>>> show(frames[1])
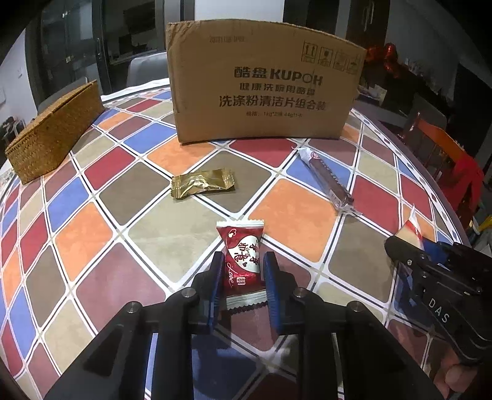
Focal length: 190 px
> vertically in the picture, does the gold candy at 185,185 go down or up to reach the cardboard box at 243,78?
up
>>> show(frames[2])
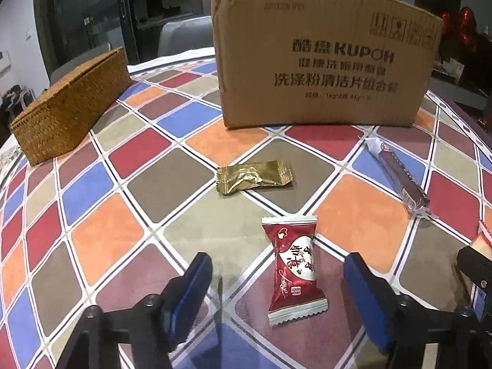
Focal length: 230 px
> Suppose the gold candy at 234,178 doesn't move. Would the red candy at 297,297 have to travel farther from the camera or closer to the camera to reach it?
farther
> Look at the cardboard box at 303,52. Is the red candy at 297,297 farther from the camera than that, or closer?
closer
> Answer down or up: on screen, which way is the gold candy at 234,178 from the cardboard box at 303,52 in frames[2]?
down
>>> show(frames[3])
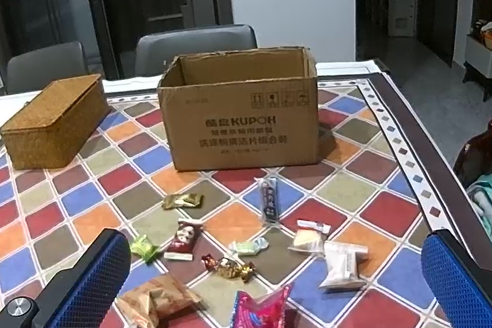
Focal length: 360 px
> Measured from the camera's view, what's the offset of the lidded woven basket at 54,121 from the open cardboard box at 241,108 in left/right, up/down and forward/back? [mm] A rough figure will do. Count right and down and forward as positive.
-359, 17, 60
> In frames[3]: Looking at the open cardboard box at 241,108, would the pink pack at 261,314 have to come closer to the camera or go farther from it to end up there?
farther
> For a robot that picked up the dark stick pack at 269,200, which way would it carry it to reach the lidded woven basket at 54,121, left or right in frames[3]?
left
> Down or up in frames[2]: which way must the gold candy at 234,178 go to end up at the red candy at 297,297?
down
